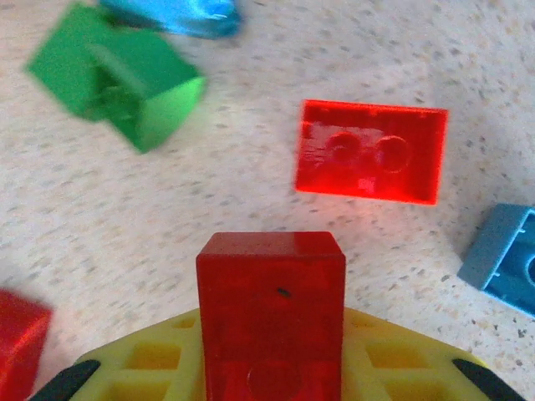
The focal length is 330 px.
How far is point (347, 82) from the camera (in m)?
0.132
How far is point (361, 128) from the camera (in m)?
0.110
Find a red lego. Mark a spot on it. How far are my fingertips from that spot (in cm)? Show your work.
Where the fingertips would meet: at (273, 325), depth ≈ 9.3 cm
Red lego: at (364, 150), depth ≈ 11.0 cm
Ahead = object depth − fingertip depth = 11.0 − 9.3 = 1.7 cm
Right of the fingertips ≈ 3.1 cm
Down from the fingertips ≈ -5.2 cm
Straight-line distance = √(ahead² + right² + down²) = √(1.7² + 3.1² + (-5.2)²) = 6.3 cm
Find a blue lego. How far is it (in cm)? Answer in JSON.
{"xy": [498, 266], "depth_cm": 11.1}
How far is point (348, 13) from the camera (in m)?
0.132
